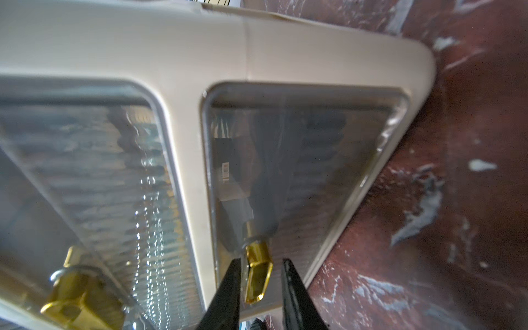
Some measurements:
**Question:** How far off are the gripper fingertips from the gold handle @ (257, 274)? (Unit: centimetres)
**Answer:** 0.3 cm.

